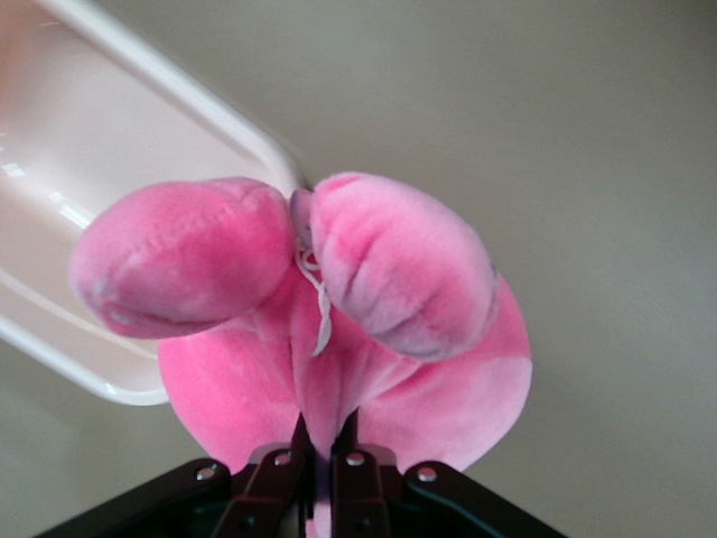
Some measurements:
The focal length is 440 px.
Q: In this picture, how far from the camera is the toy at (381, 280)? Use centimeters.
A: 14.0
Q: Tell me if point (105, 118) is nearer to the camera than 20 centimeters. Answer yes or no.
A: No
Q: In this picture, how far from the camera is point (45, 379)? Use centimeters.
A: 49.3
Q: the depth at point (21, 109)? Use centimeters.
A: 41.4
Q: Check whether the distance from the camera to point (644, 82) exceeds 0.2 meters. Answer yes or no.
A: Yes
